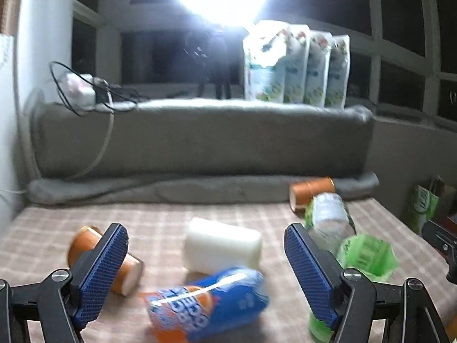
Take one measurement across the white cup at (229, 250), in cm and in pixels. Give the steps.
Real size ≈ 9.3 cm
Opposite edges: (184, 242), (260, 256)
Apparent size = √((260 − 184)² + (256 − 242)²) = 77 px
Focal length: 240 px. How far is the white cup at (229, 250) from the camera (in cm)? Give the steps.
Depth = focal length × real size / apparent size = 240 × 9.3 / 77 = 29.0 cm
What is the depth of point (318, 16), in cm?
108.2
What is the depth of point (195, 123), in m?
0.475
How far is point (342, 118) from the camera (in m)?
0.488
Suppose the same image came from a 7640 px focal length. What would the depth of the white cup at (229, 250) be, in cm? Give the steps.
Depth = focal length × real size / apparent size = 7640 × 9.3 / 77 = 922.8 cm
